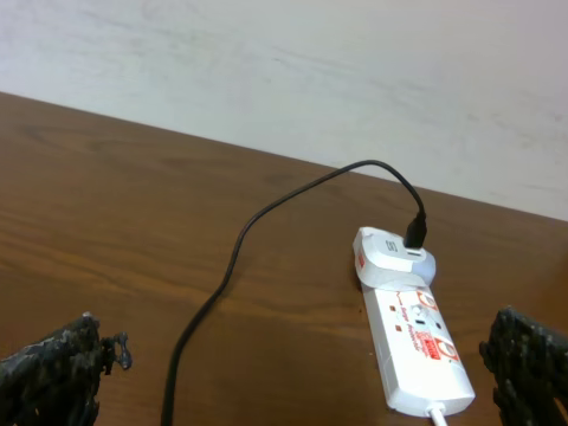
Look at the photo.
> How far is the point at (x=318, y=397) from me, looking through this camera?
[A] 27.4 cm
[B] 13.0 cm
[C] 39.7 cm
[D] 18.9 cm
A
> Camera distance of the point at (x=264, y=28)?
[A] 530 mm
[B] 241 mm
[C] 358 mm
A
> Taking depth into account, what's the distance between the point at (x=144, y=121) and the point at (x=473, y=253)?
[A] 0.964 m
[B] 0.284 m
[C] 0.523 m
C
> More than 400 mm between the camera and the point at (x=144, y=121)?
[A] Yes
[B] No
A
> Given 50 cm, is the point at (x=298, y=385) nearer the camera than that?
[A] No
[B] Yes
B
